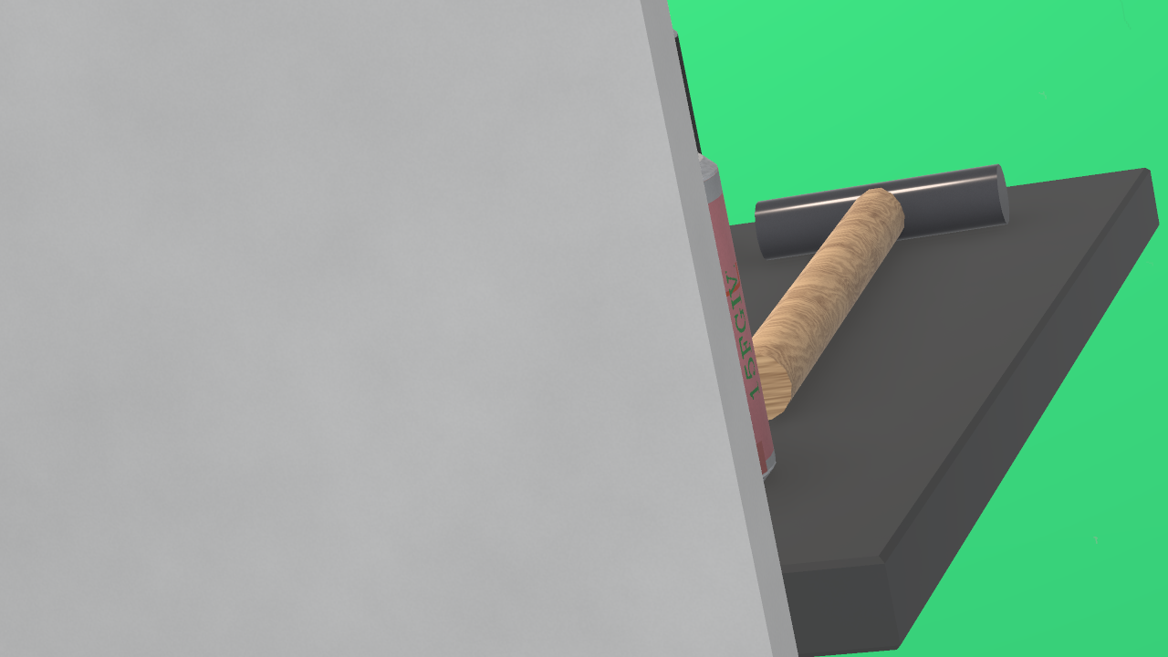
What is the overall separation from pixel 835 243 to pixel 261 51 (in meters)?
0.520

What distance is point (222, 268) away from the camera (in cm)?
78.0

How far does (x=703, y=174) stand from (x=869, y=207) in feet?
1.107

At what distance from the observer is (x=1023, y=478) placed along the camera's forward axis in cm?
182.7

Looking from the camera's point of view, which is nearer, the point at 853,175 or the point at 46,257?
the point at 46,257

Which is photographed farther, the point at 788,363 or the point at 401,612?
the point at 788,363

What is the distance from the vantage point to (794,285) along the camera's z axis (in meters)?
1.188

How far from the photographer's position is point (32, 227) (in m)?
0.795

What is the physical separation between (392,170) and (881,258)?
1.803ft

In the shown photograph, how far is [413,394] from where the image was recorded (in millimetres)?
772

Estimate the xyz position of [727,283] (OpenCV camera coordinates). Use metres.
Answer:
(0.047, -0.015, 0.988)

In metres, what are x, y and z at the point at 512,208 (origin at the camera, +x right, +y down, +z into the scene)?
(-0.018, -0.030, 0.750)

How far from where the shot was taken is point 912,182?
134.2cm

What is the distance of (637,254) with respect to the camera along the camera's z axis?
0.743 meters

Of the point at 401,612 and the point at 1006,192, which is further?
the point at 1006,192

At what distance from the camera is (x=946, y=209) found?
133.2 centimetres

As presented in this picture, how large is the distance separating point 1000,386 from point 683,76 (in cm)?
34.4

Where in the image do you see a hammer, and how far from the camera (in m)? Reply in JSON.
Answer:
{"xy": [852, 255], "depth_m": 1.233}
